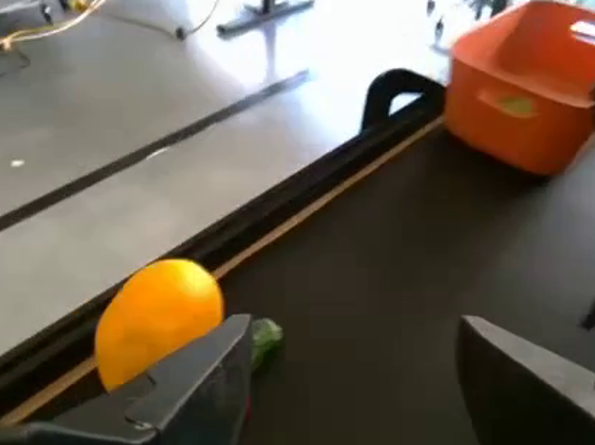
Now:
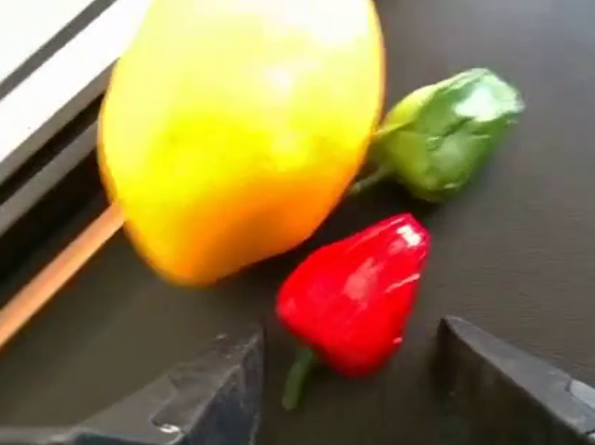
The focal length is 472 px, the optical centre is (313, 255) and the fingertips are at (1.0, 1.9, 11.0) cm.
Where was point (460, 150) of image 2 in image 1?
[253, 353]
